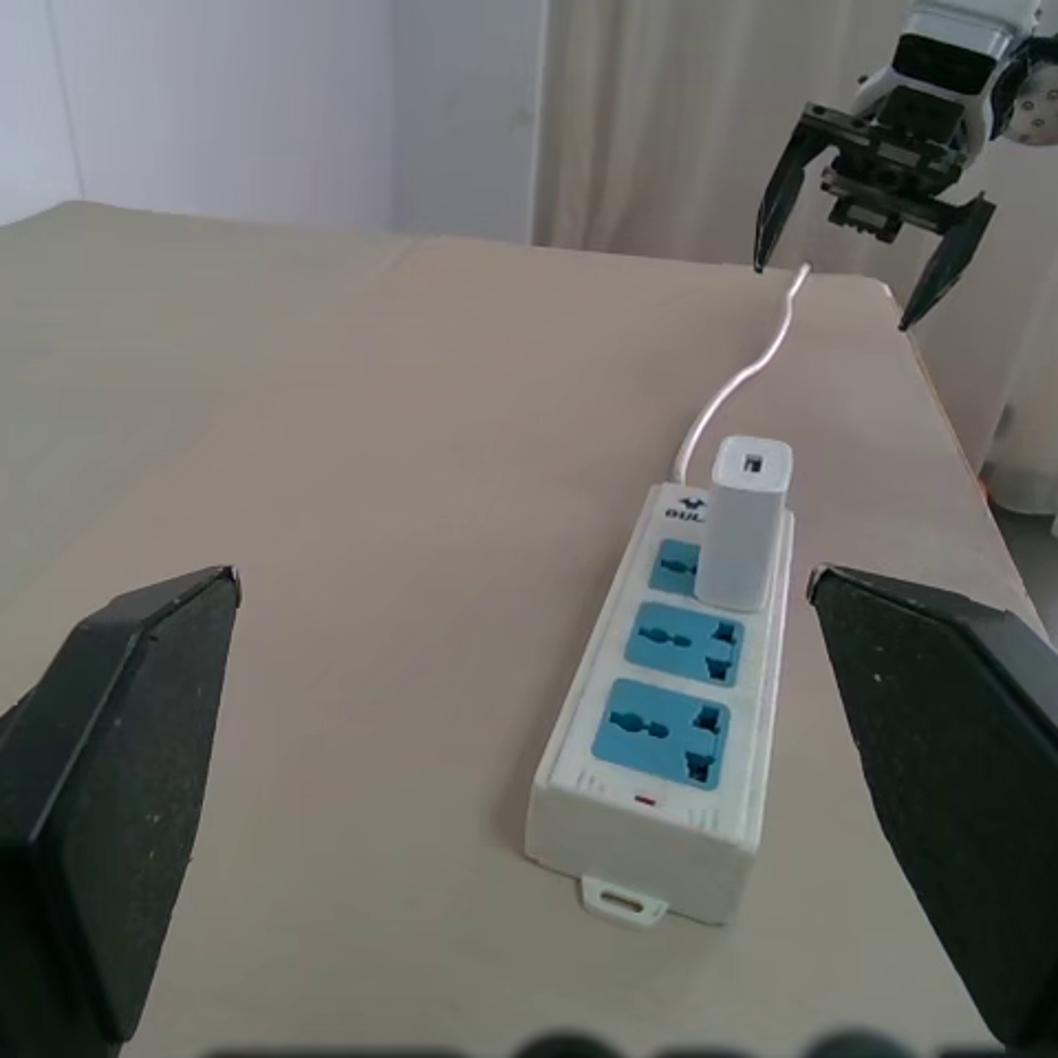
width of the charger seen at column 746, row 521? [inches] About 0.9 in across.
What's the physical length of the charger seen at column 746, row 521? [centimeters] Roughly 5.7 cm.
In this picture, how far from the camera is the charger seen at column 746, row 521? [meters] The charger seen at column 746, row 521 sits about 0.271 m away.
